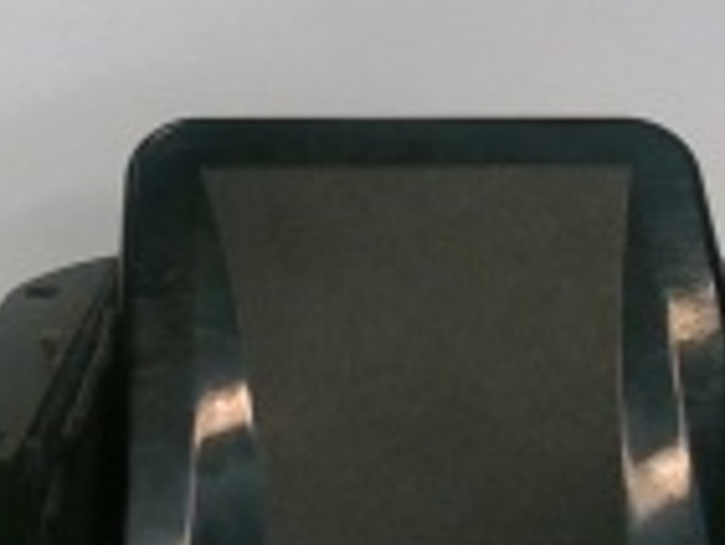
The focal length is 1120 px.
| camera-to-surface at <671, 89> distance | 0.159 meters |
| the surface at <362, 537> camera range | 0.078 meters |
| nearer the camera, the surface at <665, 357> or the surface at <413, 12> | the surface at <665, 357> |
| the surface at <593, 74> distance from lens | 0.159 meters |
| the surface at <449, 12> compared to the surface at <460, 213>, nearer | the surface at <460, 213> |
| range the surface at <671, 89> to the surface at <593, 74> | 0.011 meters |
